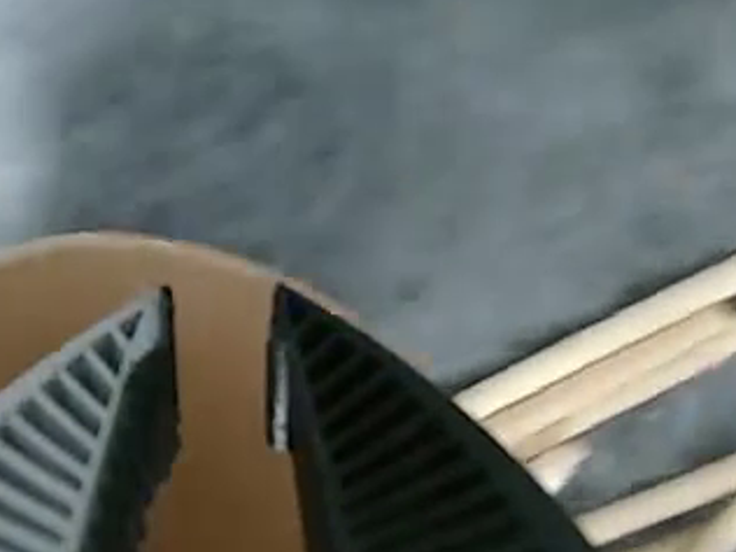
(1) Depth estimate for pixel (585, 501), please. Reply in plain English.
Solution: Seen from the camera, pixel (585, 501) lies at a depth of 192 mm.
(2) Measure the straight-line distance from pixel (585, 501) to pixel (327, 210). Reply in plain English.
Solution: Going straight from pixel (585, 501) to pixel (327, 210) covers 72 mm.
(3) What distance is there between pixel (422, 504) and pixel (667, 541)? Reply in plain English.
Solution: The distance separating pixel (422, 504) and pixel (667, 541) is roughly 113 mm.
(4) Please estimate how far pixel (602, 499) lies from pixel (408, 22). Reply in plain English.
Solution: The distance of pixel (602, 499) from pixel (408, 22) is about 93 mm.
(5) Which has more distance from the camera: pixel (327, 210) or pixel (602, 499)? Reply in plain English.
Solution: As for pixel (602, 499) and pixel (327, 210), the farther away is pixel (602, 499).
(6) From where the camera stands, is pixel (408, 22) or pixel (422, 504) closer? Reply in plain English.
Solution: Between pixel (408, 22) and pixel (422, 504), the one that comes first in depth is pixel (422, 504).
